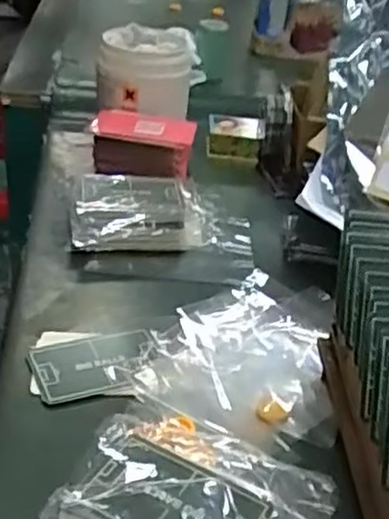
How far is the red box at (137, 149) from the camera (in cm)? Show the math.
Edge pixels: (91, 131), (195, 138)
Physical span: about 10.2 cm
Span in the image = sqrt((195 - 91)^2 + (138 - 131)^2) = 104 px
Focal length: about 710 px
Depth = focal length * physical span / span in the image = 710 * 10.2 / 104 = 69.6 cm
